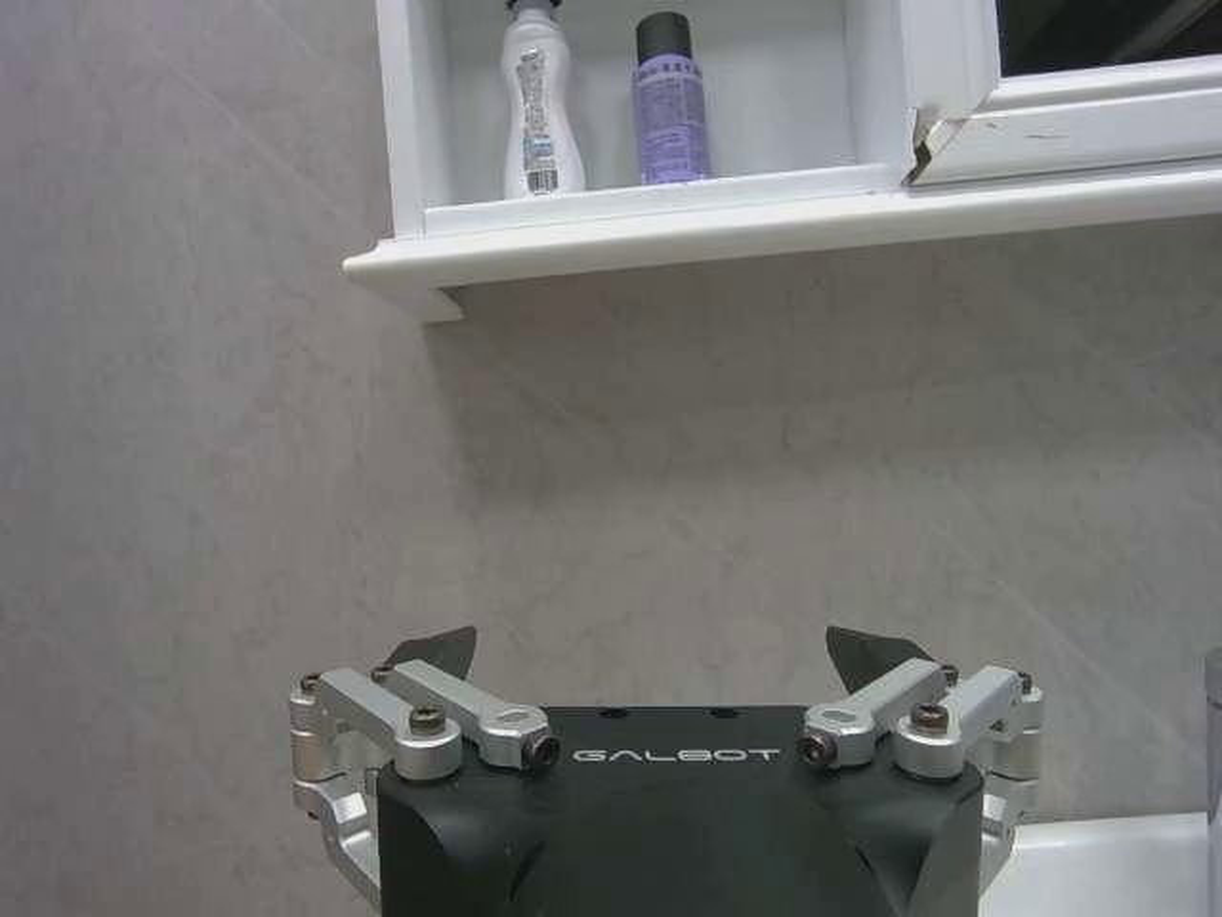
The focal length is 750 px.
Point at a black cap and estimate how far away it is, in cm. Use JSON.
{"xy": [663, 33], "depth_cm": 45.3}
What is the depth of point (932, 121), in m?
0.38
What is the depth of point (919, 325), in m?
0.50
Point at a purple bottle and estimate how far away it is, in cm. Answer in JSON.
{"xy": [669, 85], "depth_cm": 44.9}
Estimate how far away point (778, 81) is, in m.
0.50
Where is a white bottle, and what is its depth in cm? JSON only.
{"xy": [545, 161], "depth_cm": 44.6}
